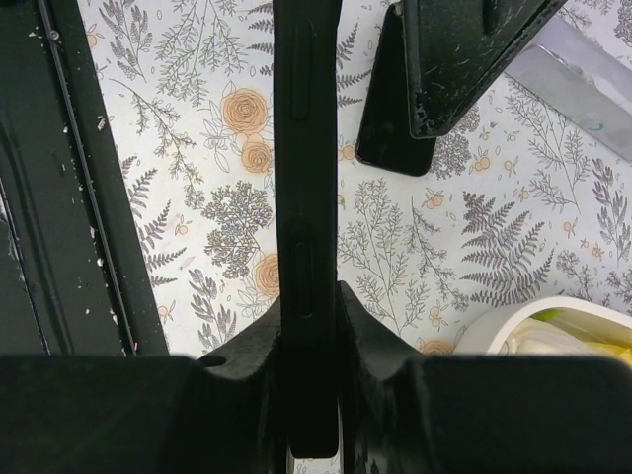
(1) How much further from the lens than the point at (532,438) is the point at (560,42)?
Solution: The point at (560,42) is farther by 29.3 centimetres.
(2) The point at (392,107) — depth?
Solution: The depth is 34.7 centimetres.
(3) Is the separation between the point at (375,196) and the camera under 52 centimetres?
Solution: Yes.
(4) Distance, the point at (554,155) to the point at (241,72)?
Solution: approx 30.9 centimetres
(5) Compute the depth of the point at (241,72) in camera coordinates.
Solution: I'd estimate 33.6 centimetres.
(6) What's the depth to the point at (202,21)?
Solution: Around 33.1 centimetres.
